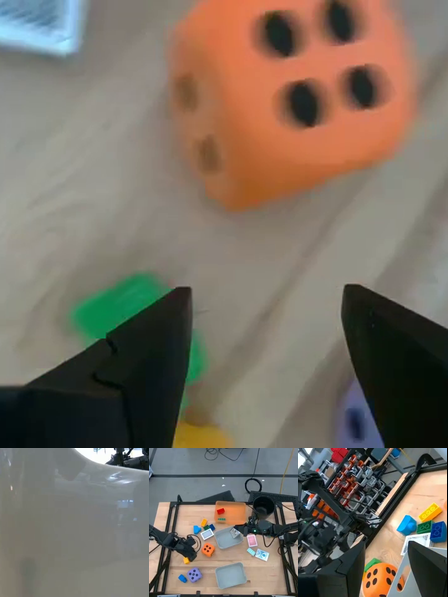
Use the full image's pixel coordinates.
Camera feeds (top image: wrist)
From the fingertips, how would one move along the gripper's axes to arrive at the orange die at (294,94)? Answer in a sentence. The fingertips will meet the orange die at (294,94) after a gripper-frame move of 1.2 centimeters to the right, 5.1 centimeters up and 4.9 centimeters forward.
